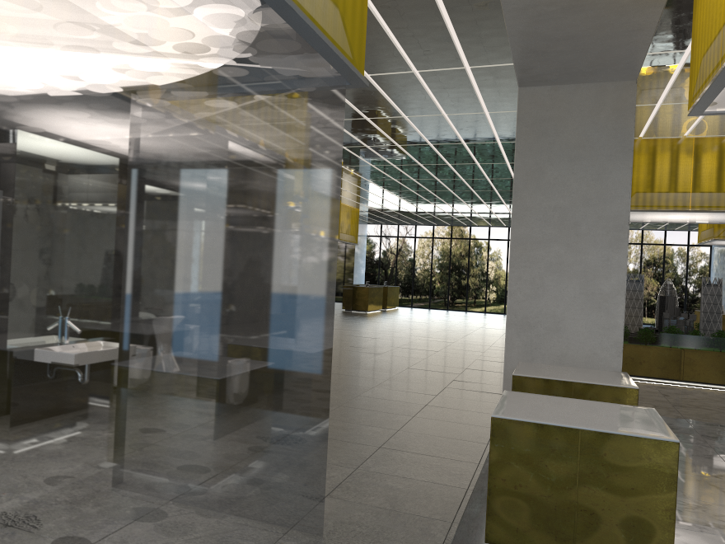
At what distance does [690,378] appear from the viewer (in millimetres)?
19272

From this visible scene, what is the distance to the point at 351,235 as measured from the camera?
40.0 m

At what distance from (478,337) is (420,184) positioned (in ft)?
21.1

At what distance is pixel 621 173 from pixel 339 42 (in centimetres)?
750

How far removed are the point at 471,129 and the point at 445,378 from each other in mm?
6128

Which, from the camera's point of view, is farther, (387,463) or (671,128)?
(671,128)

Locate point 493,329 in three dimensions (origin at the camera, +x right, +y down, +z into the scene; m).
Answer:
(5.79, 2.64, 34.96)

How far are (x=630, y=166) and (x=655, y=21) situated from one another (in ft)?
9.67

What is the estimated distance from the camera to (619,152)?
38.8 ft

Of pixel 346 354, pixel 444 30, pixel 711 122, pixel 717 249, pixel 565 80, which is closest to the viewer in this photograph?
pixel 444 30

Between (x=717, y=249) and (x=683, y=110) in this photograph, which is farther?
(x=717, y=249)

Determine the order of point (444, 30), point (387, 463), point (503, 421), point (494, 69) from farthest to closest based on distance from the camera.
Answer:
point (494, 69), point (444, 30), point (387, 463), point (503, 421)

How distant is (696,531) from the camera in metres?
7.59

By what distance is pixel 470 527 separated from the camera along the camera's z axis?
684cm

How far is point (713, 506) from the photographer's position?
28.0 feet

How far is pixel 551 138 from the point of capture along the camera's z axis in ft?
39.5

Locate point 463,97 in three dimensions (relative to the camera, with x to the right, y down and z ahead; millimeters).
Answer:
(1959, -3509, 15034)

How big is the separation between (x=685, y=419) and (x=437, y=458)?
6.70m

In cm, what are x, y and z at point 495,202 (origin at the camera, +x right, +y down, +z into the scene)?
(597, -325, 3519)

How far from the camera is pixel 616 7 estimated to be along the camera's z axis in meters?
8.72

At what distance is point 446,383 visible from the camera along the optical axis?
1589 cm

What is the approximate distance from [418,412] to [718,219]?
40.9 feet

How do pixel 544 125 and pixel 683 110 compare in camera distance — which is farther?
pixel 683 110
